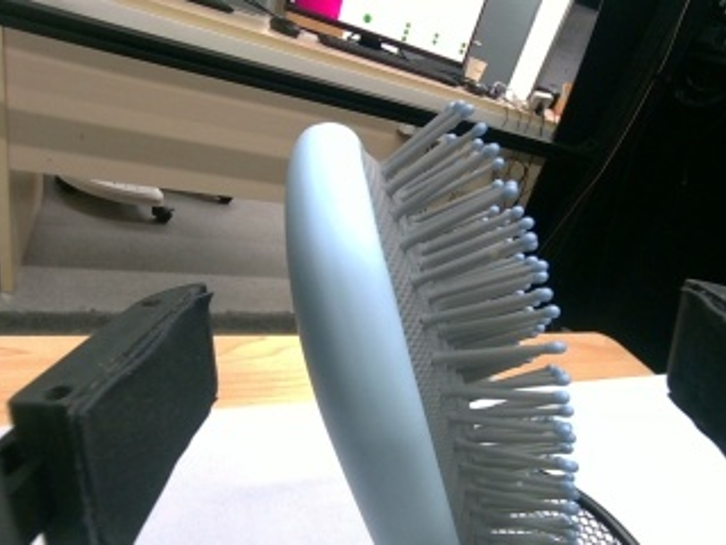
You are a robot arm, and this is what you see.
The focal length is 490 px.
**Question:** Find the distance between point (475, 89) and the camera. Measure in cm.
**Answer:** Close to 149.1 centimeters.

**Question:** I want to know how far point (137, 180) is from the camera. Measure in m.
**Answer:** Somewhere near 1.237 meters.

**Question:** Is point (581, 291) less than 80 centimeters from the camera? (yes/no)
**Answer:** no

